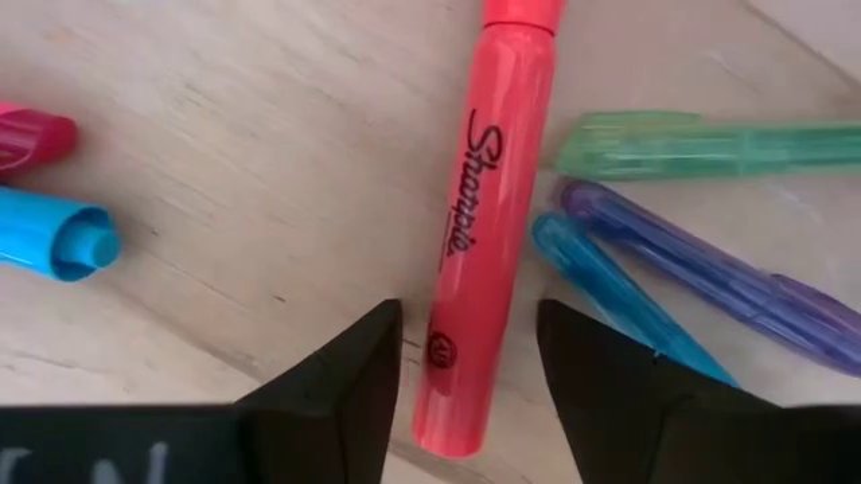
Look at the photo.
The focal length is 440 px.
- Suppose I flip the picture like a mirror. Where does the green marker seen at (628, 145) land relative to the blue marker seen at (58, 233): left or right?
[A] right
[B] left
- [B]
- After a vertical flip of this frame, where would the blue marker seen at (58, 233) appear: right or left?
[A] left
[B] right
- [A]
